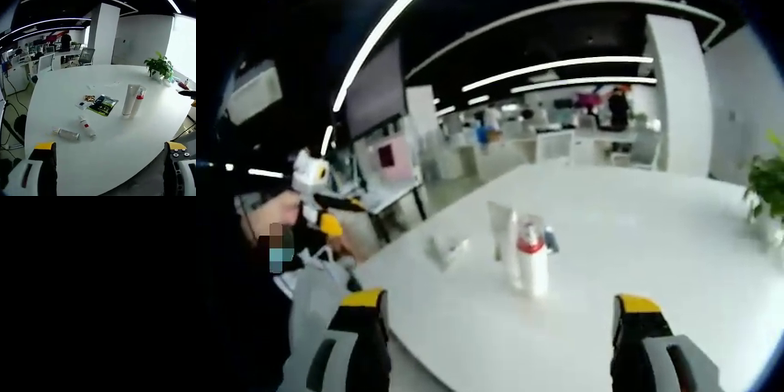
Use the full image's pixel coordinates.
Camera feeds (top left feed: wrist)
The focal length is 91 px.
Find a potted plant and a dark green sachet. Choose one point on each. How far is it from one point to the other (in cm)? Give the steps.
Potted plant: pixel (159, 67), depth ≈ 92.2 cm
Dark green sachet: pixel (102, 105), depth ≈ 49.9 cm
Gap in the image plane ≈ 76.0 cm
Depth gap = 92.2 − 49.9 = 42.3 cm
Total distance = √(gap in the image plane² + depth gap²) = √(76.0² + 42.3²) = 87.0 cm
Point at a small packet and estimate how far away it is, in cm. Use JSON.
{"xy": [89, 98], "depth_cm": 53.3}
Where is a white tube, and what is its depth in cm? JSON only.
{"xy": [128, 99], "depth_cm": 37.1}
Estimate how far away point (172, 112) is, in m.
0.551
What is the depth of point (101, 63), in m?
2.939
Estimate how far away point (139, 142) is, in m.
0.344
